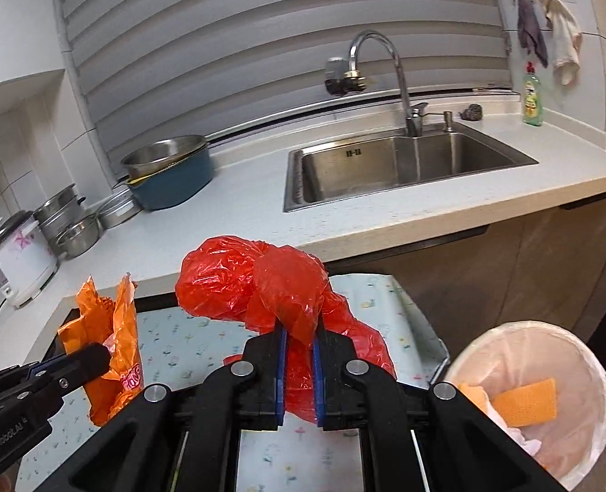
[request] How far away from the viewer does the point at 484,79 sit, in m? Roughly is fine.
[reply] Around 0.76 m
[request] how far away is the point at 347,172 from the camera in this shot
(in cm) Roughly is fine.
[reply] Around 84 cm
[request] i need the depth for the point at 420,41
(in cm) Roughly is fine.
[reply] Around 71 cm
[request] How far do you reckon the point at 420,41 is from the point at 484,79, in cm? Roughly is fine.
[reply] Around 30 cm
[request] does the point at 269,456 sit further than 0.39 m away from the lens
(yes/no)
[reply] No
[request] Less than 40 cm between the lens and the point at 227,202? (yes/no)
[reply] No
